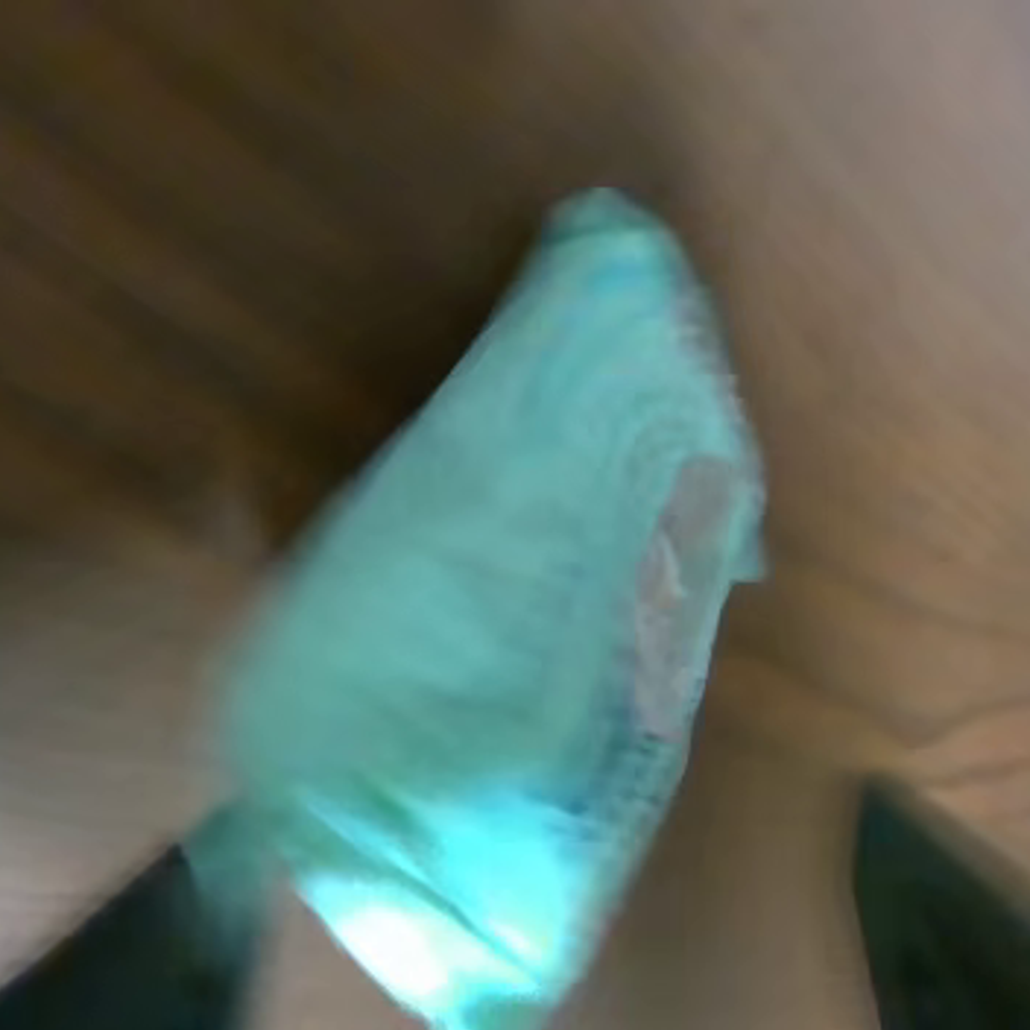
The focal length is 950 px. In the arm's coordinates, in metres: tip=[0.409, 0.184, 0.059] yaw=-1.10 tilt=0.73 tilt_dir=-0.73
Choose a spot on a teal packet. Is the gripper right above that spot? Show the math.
Teal packet: at (472, 653)
Spot straight below the gripper: (404, 786)
Error right in the picture ≈ 0.012 m
Error up in the picture ≈ 0.014 m
Picture right, in the arm's axes = (cos(yaw), sin(yaw)) = (cos(-1.10), sin(-1.10)) = (0.454, -0.891)
Picture up, in the arm's axes = (-sin(yaw), cos(yaw)) = (0.891, 0.454)
Move = error right * picture right + error up * picture up = 0.012 * (0.454, -0.891) + 0.014 * (0.891, 0.454) = (0.018, -0.004) m
New position = tip + move = (0.409, 0.184) + (0.018, -0.004) = (0.427, 0.180) m
Distance to move = sqrt(0.018^2 + (-0.004)^2) = 0.018 m
Lined up (within 0.02 m)? 0.018 < 0.02, so yes
